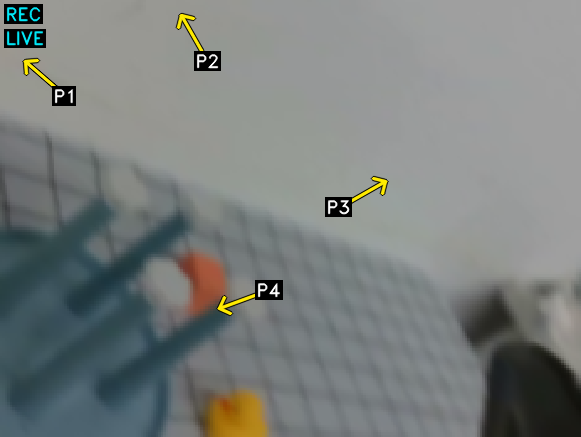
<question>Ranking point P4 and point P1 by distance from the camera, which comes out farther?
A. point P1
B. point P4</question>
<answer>A. point P1</answer>
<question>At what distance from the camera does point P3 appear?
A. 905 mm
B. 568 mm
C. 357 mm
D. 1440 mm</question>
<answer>A. 905 mm</answer>
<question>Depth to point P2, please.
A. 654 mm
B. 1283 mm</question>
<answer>A. 654 mm</answer>
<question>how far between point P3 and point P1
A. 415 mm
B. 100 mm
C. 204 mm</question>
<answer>A. 415 mm</answer>
